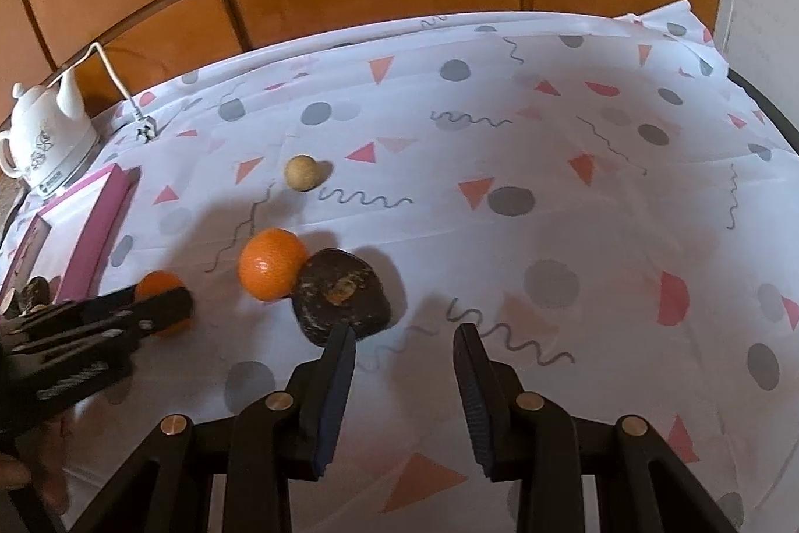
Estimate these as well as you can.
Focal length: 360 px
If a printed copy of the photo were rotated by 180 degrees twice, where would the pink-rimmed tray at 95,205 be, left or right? left
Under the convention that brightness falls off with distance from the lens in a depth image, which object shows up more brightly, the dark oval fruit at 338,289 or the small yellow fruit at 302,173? the dark oval fruit
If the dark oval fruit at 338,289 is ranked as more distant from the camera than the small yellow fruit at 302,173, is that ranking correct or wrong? wrong
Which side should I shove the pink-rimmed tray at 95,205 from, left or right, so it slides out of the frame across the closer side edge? right
